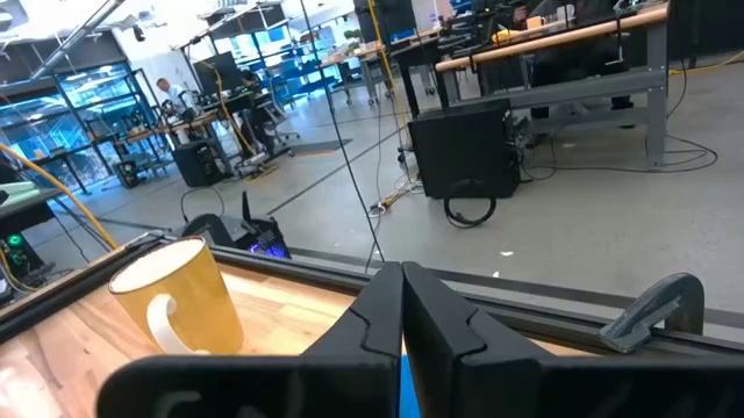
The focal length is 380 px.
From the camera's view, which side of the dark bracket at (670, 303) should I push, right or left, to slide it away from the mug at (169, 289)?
left
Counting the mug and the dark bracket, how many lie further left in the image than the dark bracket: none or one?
one
